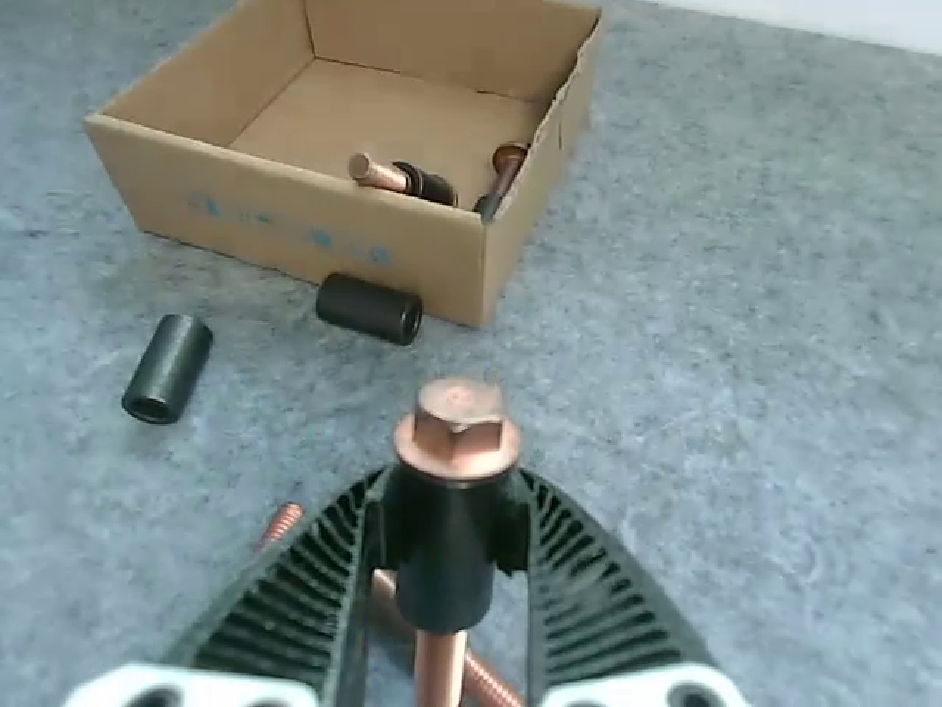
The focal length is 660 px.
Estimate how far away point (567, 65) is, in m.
0.307
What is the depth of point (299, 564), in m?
0.094
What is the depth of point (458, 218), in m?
0.203
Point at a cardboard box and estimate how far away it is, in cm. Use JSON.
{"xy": [296, 221], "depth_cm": 23.0}
